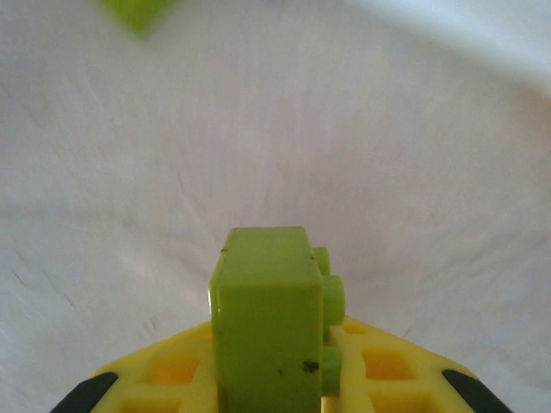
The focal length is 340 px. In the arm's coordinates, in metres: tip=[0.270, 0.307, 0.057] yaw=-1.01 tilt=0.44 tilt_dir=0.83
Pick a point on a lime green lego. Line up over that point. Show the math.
Lime green lego: pixel (263, 318)
Spot straight below the gripper: (276, 335)
Gap right in the image: about 0.001 m
Gap up in the image: about 0.017 m
Image right, in the arm's axes = (cos(yaw), sin(yaw)) = (cos(-1.01), sin(-1.01)) = (0.532, -0.847)
Image up, in the arm's axes = (-sin(yaw), cos(yaw)) = (0.847, 0.532)
Move = gap right * image right + gap up * image up = 0.001 * (0.532, -0.847) + 0.017 * (0.847, 0.532) = (0.015, 0.008) m
New position = tip + move = (0.270, 0.307) + (0.015, 0.008) = (0.285, 0.315) m
Length of the move = sqrt(0.015^2 + 0.008^2) = 0.017 m
Lined up before moving (within 0.02 m)? 0.017 < 0.02, so yes
